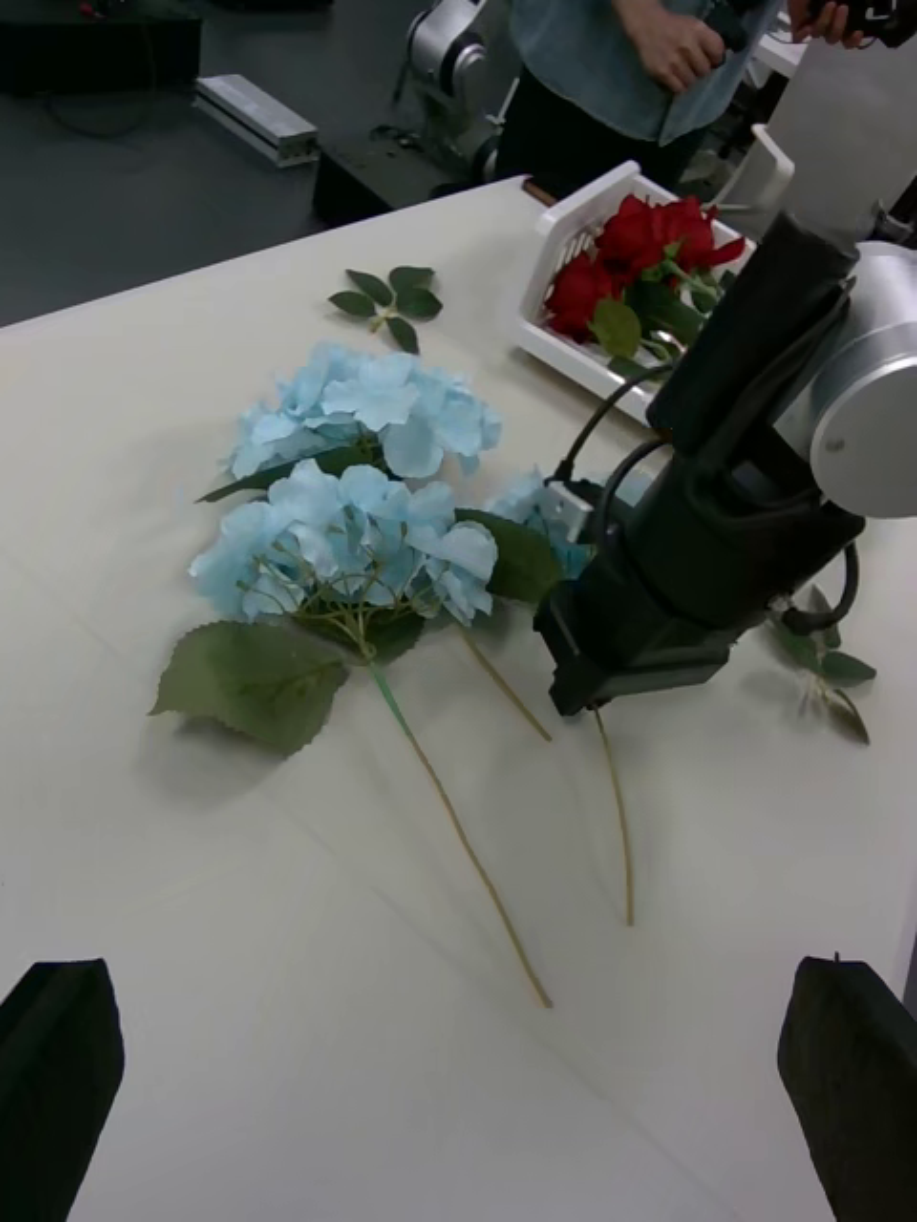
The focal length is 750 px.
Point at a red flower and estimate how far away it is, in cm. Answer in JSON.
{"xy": [572, 302], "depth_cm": 71.1}
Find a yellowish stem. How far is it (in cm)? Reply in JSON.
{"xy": [621, 816], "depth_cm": 44.7}
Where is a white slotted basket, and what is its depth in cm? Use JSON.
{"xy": [558, 235], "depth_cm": 66.6}
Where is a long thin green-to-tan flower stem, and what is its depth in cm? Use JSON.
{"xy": [381, 680], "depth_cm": 44.5}
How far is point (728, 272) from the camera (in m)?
0.803
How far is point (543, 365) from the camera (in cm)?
72.0
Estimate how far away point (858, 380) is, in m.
0.258
